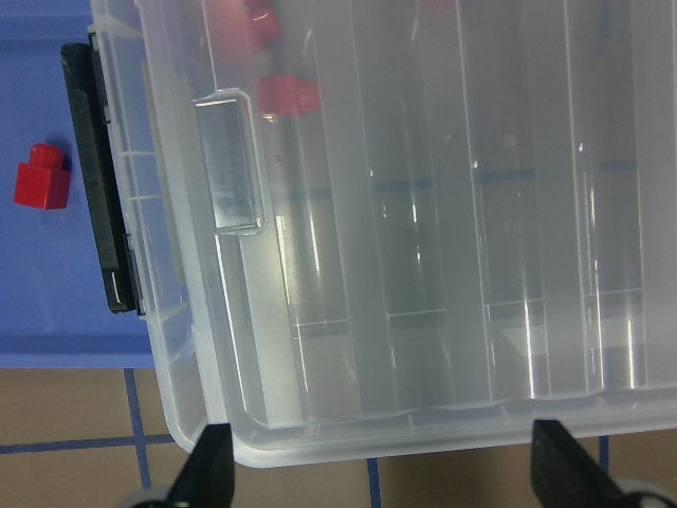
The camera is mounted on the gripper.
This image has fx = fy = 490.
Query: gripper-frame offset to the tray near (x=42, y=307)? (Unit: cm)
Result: 31.0 centimetres left, 3.0 centimetres down, 32.1 centimetres forward
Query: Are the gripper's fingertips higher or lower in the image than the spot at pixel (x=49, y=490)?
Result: higher
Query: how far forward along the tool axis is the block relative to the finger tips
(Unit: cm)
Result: roughly 28.8 centimetres
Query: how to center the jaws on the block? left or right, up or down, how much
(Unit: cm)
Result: 28.2 centimetres left, 9.6 centimetres up
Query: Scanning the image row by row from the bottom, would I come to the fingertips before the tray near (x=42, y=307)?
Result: yes
